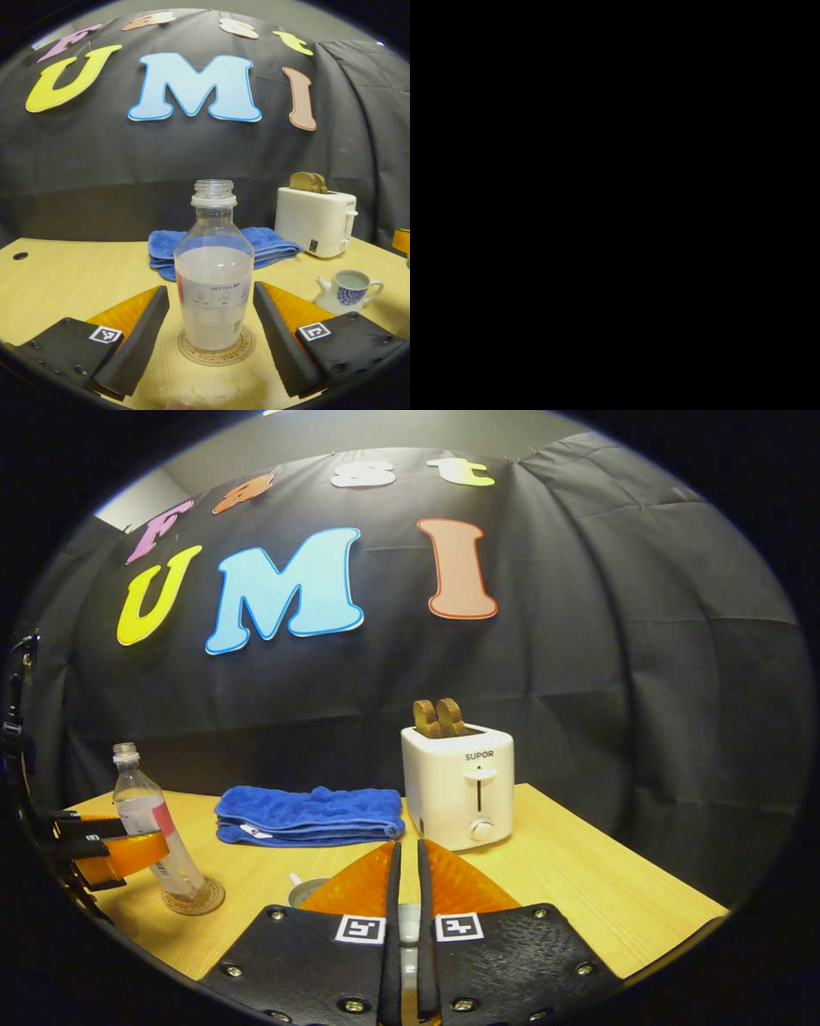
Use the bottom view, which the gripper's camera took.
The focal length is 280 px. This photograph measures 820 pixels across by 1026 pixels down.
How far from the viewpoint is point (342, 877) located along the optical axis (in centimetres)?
9.7

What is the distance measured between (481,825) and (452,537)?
26.94 inches

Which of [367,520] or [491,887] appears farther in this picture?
[367,520]

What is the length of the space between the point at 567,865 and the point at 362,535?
2.537 feet

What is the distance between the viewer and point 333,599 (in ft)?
1.597

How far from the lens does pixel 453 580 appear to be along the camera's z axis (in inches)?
20.74

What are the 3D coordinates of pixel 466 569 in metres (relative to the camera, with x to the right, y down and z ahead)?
(0.129, -0.385, 0.530)

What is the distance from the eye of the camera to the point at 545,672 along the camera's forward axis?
1.755ft

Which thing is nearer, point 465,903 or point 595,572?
point 465,903

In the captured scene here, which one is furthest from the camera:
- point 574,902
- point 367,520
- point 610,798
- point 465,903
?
point 367,520

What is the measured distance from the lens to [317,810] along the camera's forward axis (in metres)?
0.397

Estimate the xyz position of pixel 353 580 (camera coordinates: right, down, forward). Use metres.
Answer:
(-0.117, -0.327, 0.493)

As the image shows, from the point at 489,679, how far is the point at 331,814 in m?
0.420

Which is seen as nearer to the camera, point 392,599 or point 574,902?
point 574,902

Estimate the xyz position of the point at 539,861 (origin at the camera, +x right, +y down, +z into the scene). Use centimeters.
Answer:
(15.0, 18.6, 24.7)

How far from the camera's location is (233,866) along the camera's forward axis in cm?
24.8

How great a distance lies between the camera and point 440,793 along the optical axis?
0.299 meters

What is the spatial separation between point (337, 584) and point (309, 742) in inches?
14.69

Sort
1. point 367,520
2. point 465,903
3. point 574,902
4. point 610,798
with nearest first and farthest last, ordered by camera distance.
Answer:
point 465,903
point 574,902
point 610,798
point 367,520

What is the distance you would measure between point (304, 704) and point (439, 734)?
278 mm

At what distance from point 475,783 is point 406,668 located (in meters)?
0.308

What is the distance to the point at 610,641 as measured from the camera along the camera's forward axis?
1.416 ft

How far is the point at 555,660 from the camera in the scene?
0.520m
